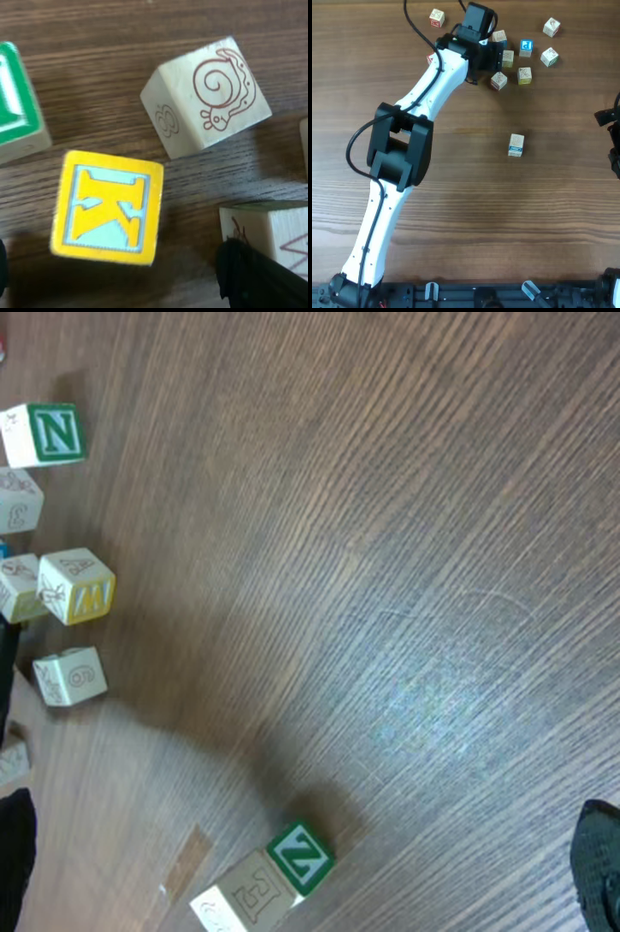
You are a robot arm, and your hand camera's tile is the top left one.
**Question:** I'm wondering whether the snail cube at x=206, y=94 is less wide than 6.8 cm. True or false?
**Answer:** True.

